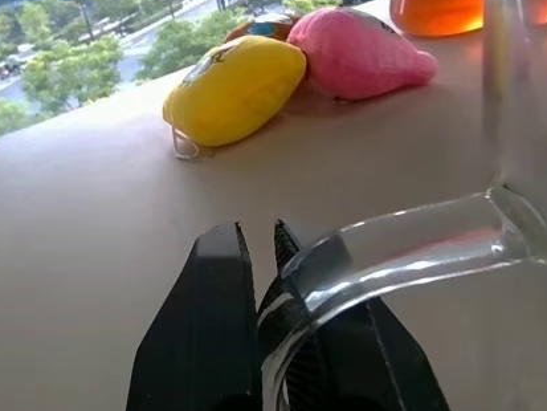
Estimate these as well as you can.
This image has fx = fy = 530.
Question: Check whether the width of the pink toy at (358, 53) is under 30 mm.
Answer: No.

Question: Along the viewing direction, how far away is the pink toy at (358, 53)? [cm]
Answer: 33.9

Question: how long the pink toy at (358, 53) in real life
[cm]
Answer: 8.4

